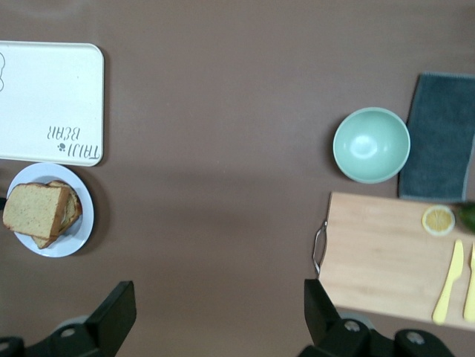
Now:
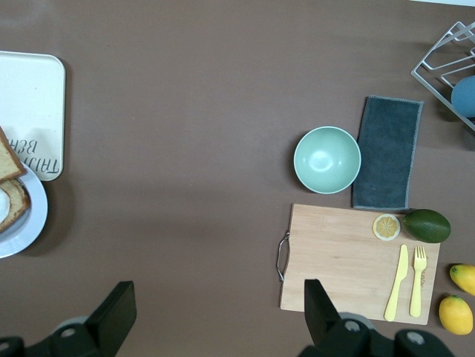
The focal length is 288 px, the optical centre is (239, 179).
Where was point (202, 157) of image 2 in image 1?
[237, 142]
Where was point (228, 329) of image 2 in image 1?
[261, 317]
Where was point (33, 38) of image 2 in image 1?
[74, 28]
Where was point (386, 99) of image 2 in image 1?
[443, 75]
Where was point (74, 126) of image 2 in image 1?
[113, 112]
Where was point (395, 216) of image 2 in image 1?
[450, 208]
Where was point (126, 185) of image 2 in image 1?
[161, 171]
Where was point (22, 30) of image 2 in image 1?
[65, 21]
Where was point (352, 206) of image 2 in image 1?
[398, 196]
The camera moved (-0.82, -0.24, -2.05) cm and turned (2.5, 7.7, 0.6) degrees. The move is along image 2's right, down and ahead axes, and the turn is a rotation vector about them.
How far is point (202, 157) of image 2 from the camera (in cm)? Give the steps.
In image 1: (237, 142)
Lens distortion: small
Corrected for the turn = (237, 142) rotated by (-2.5, -7.7, -0.6) degrees = (198, 155)
Disparity in x = 198 − 202 = -4 px, too small to triangulate
Depth by eye ≈ 61.9 cm
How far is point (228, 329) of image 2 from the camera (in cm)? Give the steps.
In image 1: (261, 317)
Lens distortion: small
Corrected for the turn = (261, 317) rotated by (-2.5, -7.7, -0.6) degrees = (224, 333)
Disparity in x = 224 − 228 = -4 px, too small to triangulate
Depth by eye ≈ 64.6 cm
